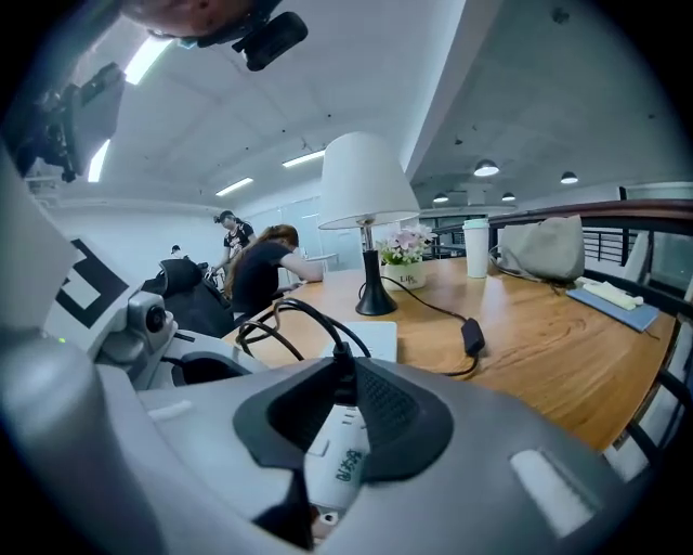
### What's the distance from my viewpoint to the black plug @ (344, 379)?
around 10.2 centimeters

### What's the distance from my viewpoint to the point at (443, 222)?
around 535.1 centimeters

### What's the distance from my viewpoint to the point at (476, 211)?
around 478.4 centimeters

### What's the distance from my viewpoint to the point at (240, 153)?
around 295.1 centimeters

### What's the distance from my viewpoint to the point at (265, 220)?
around 443.2 centimeters

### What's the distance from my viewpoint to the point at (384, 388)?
around 7.5 centimeters

